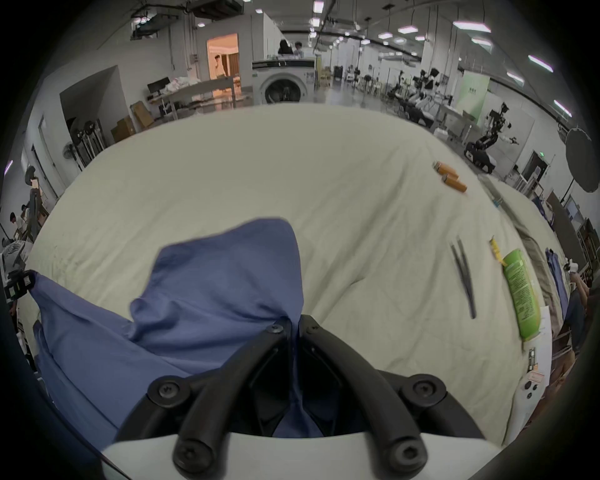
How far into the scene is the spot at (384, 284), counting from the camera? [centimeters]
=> 16.7 cm
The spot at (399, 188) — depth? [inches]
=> 10.4 in
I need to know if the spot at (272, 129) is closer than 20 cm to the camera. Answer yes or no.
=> no
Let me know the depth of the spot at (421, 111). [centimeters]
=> 272.5 cm
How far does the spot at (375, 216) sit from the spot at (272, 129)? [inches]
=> 14.1 in
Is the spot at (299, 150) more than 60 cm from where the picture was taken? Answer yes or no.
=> no
